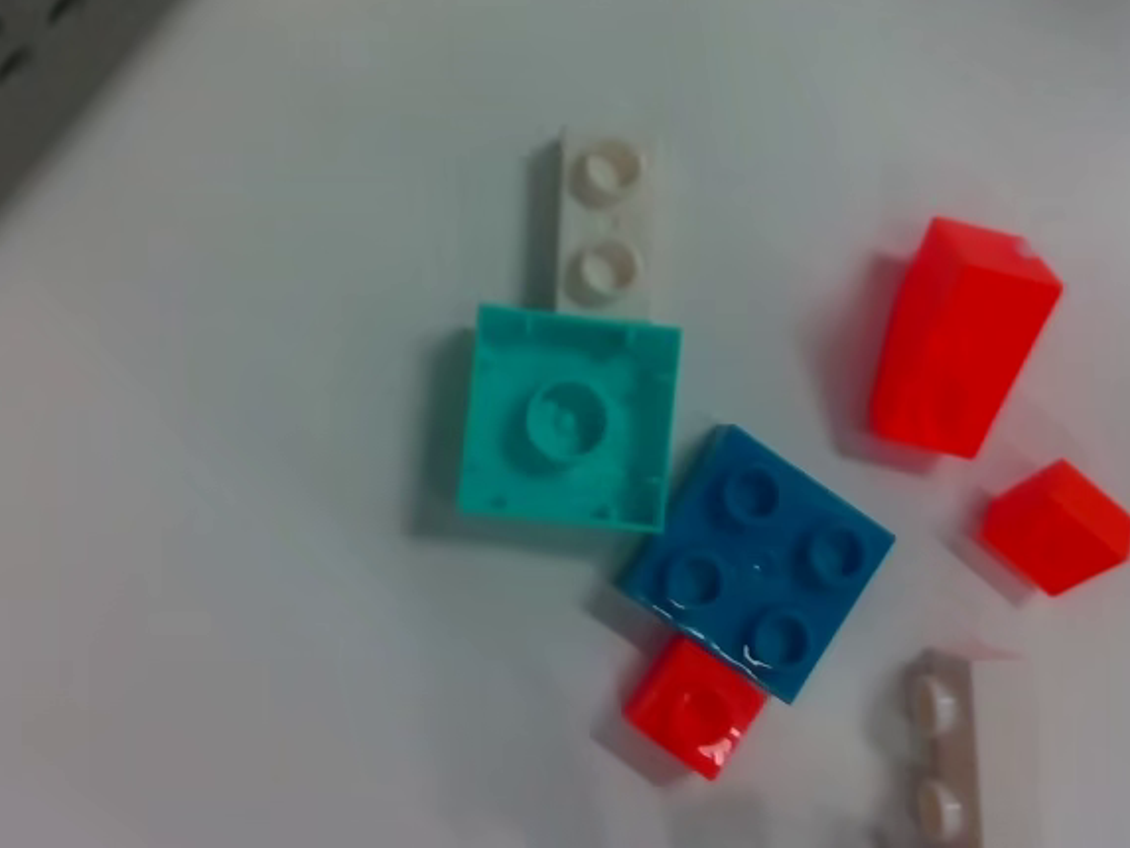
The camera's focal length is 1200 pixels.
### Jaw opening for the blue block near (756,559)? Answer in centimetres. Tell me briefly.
Somewhere near 3.2 cm.

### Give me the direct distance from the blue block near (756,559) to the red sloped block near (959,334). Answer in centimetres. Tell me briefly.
roughly 4.6 cm

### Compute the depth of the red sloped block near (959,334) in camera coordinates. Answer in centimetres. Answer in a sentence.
The camera is 18.2 cm from the red sloped block near (959,334).

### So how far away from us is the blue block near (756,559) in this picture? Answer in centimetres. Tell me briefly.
Somewhere near 18.6 cm.

